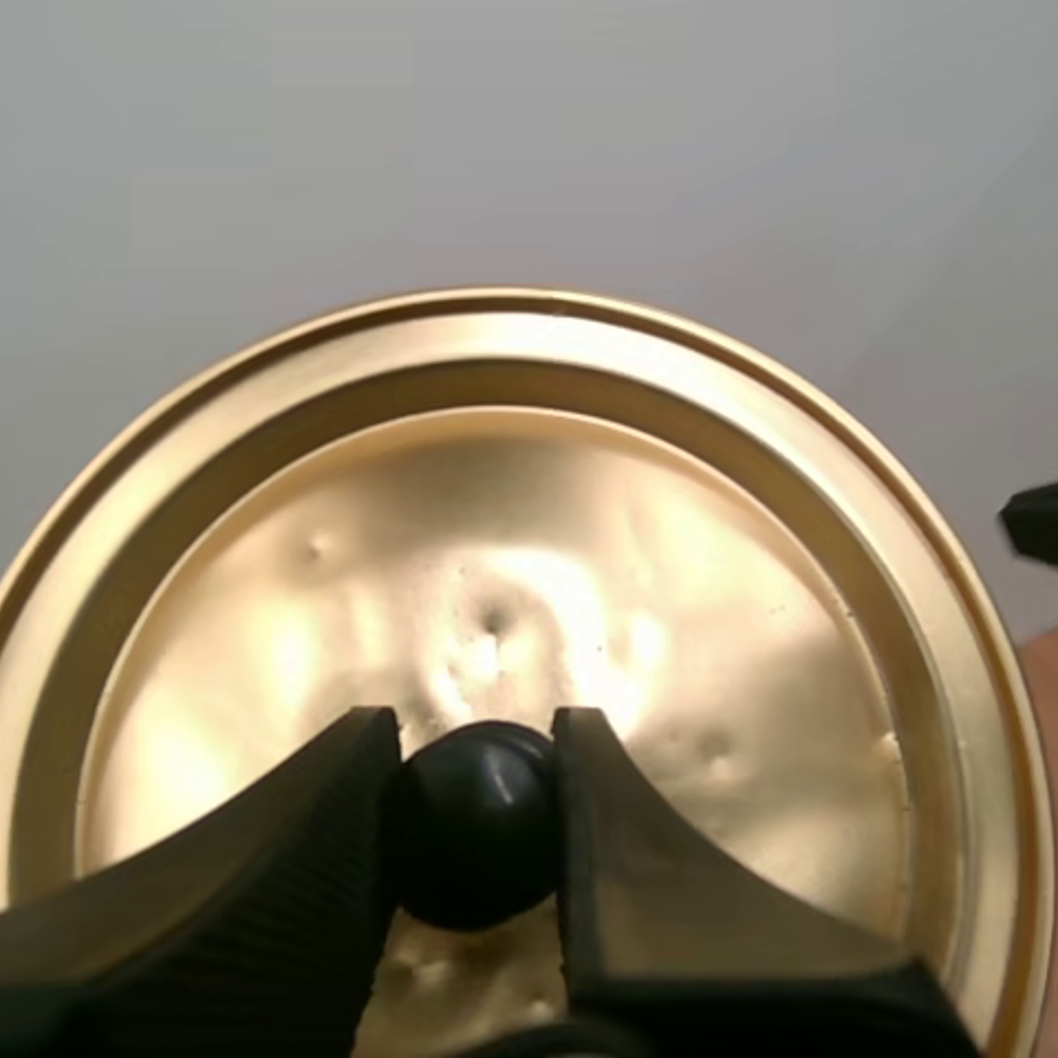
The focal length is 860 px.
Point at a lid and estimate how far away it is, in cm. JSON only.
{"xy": [452, 508], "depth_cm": 15.4}
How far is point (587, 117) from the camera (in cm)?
33.7
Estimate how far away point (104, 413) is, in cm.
32.8
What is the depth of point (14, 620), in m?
0.136
